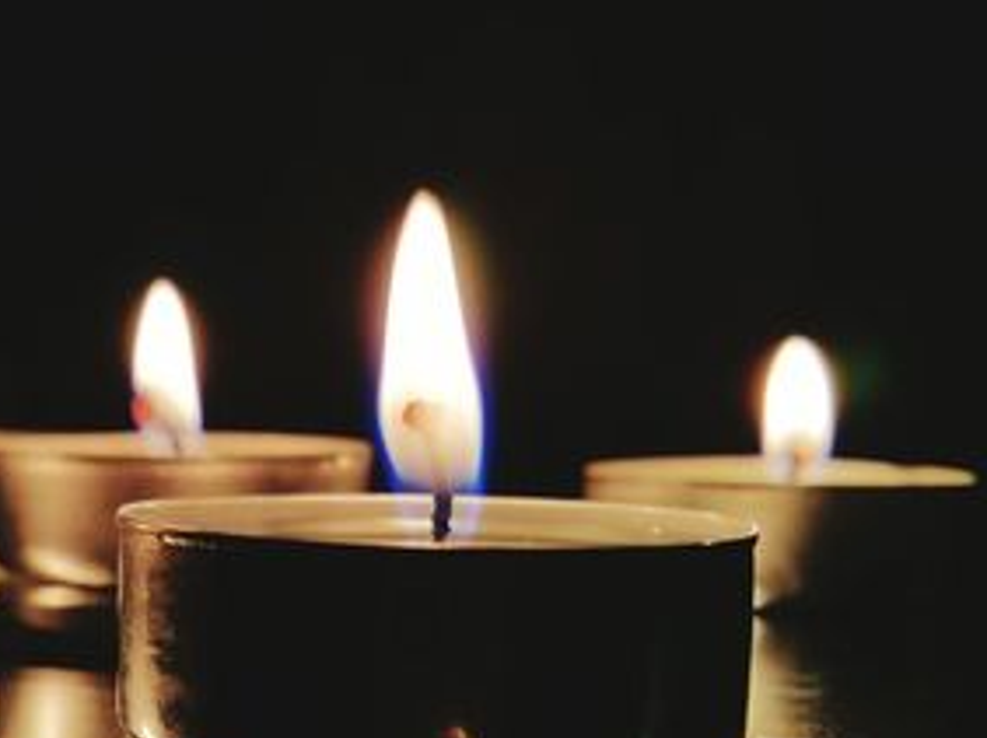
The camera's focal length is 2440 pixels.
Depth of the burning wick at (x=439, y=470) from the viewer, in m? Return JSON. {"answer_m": 0.156}
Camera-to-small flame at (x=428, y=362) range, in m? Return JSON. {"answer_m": 0.163}
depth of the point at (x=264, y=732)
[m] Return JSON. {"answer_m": 0.140}
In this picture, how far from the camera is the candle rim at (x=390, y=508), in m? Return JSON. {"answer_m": 0.172}
